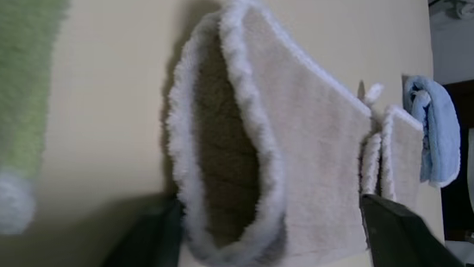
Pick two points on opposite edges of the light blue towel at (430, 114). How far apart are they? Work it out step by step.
True size ~ 14.5 cm
Endpoints: (422, 76), (447, 184)
Size in the image = sqrt((447 - 422)**2 + (184 - 76)**2) = 111 px
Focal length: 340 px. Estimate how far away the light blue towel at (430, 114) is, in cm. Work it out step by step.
Distance from the camera = focal length * true size / size in the image = 340 * 14.5 / 111 = 44.4 cm
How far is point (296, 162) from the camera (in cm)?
17.3
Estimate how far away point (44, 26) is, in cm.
8.2
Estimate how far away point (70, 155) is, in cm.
9.3
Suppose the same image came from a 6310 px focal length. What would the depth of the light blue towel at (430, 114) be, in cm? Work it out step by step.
Distance from the camera = focal length * true size / size in the image = 6310 * 14.5 / 111 = 824.3 cm
